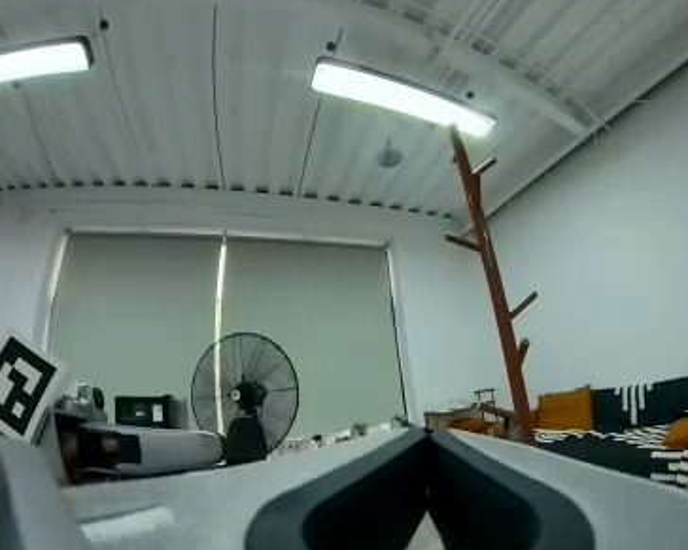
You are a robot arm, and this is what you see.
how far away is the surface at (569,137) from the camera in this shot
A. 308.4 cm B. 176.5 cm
B
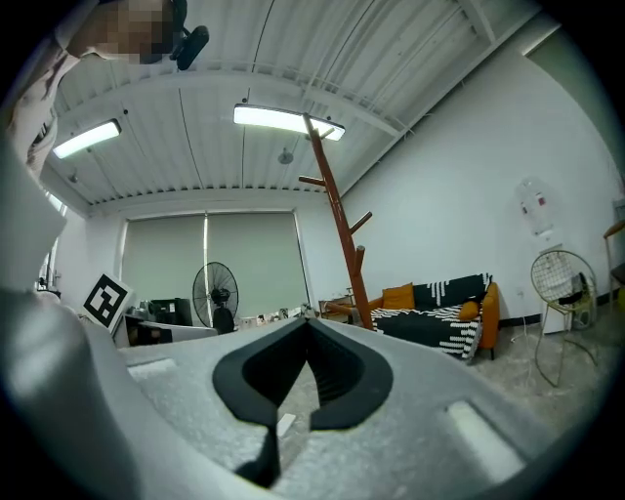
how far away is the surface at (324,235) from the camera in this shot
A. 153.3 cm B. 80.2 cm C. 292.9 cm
C
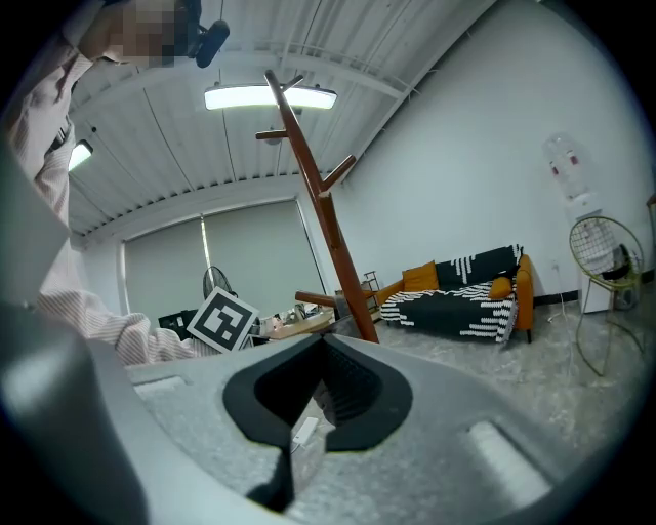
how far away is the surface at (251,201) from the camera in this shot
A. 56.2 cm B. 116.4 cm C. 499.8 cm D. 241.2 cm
D
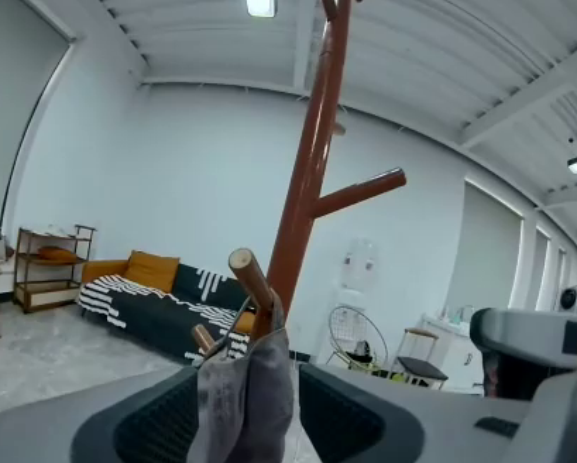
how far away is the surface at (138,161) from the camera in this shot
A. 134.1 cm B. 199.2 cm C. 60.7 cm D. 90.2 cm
B
